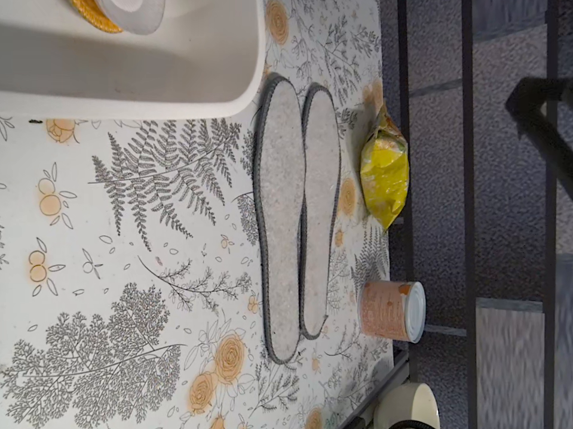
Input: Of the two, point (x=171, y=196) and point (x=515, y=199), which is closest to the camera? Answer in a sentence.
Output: Point (x=171, y=196) is in front.
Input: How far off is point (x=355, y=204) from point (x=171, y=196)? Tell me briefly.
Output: Looks like 32.8cm.
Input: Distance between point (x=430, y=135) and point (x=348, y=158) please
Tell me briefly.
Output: roughly 21.3cm
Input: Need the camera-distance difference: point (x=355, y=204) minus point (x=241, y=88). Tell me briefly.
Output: 31.7cm more distance.
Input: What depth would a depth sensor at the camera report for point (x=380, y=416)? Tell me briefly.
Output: Looks like 60.0cm.
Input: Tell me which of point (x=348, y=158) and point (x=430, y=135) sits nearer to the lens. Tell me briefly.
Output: point (x=348, y=158)
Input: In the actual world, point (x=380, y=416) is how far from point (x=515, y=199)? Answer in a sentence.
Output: I'd say 34.3cm.
